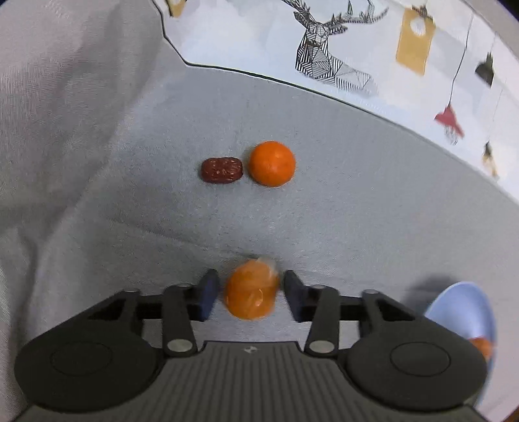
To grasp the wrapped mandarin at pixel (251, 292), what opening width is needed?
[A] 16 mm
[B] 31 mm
[B]
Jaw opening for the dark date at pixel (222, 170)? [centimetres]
2.1 cm.
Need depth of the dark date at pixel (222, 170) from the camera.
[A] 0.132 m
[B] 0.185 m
[B]
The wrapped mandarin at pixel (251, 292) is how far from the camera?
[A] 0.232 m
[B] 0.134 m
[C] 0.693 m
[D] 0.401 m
[B]
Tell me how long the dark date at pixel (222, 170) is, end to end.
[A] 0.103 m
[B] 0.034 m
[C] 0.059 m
[B]
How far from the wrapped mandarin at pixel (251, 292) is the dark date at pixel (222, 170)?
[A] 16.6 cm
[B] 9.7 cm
[B]
